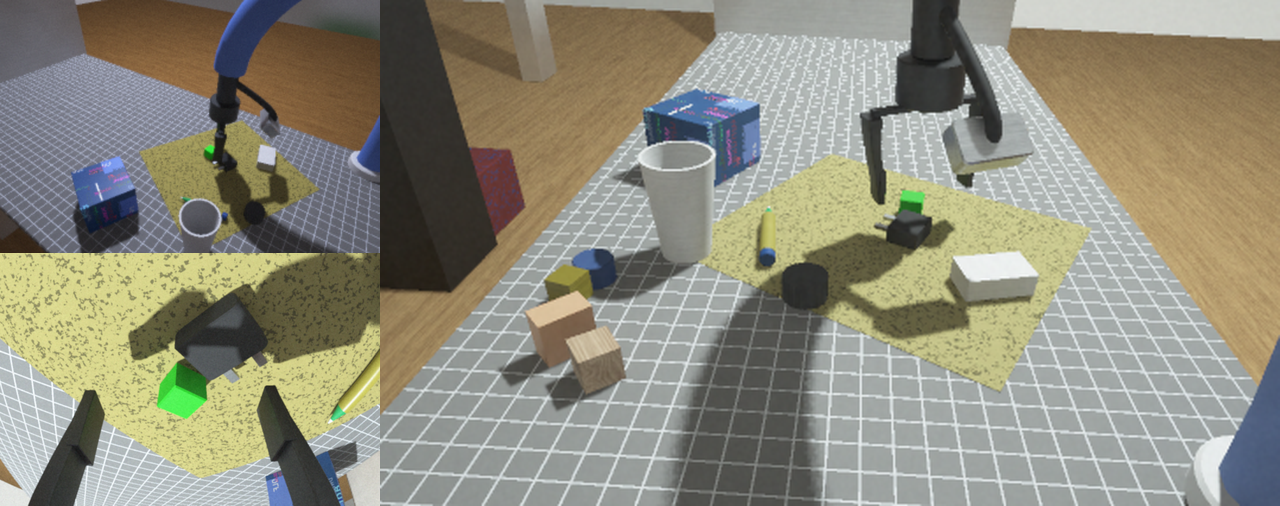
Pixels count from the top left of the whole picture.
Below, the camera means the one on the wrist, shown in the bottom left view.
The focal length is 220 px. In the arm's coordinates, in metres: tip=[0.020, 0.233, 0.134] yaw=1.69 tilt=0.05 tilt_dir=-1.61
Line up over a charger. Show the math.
Charger: pixel (222, 339)
Where the gripper would land: (182, 360)
Gap right in the image ≈ 0.022 m
Gap up in the image ≈ 0.030 m
Image right, in the arm's axes = (cos(yaw), sin(yaw)) = (cos(1.69), sin(1.69)) = (-0.119, 0.993)
Image up, in the arm's axes = (-sin(yaw), cos(yaw)) = (-0.993, -0.119)
Move = gap right × image right + gap up × image up = 0.022 × (-0.119, 0.993) + 0.030 × (-0.993, -0.119) = (-0.032, 0.018) m
Target = tip + move = (0.020, 0.233) + (-0.032, 0.018) = (-0.012, 0.251) m
Length of the move = √((-0.032)² + 0.018²) = 0.037 m
Lined up to begin with (within 0.02 m)? 0.037 ≥ 0.02, so no
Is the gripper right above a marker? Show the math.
Marker: pixel (368, 377)
Where the gripper would land: (182, 360)
Gap right in the image ≈ 0.158 m
Gap up in the image ≈ -0.005 m
Image right, in the arm's axes = (cos(yaw), sin(yaw)) = (cos(1.69), sin(1.69)) = (-0.119, 0.993)
Image up, in the arm's axes = (-sin(yaw), cos(yaw)) = (-0.993, -0.119)
Move = gap right × image right + gap up × image up = 0.158 × (-0.119, 0.993) + (-0.005) × (-0.993, -0.119) = (-0.014, 0.157) m
Target = tip + move = (0.020, 0.233) + (-0.014, 0.157) = (0.006, 0.390) m
Length of the move = √((-0.014)² + 0.157²) = 0.158 m
Lined up (within 0.02 m)? 0.158 ≥ 0.02, so no
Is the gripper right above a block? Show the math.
Block: pixel (182, 391)
Where the gripper would land: (182, 360)
Gap right in the image ≈ 0.000 m
Gap up in the image ≈ -0.006 m
Image right, in the arm's axes = (cos(yaw), sin(yaw)) = (cos(1.69), sin(1.69)) = (-0.119, 0.993)
Image up, in the arm's axes = (-sin(yaw), cos(yaw)) = (-0.993, -0.119)
Move = gap right × image right + gap up × image up = 0.000 × (-0.119, 0.993) + (-0.006) × (-0.993, -0.119) = (0.006, 0.001) m
Target = tip + move = (0.020, 0.233) + (0.006, 0.001) = (0.026, 0.234) m
Length of the move = √(0.006² + 0.001²) = 0.006 m
Lined up (within 0.02 m)? 0.006 < 0.02, so yes
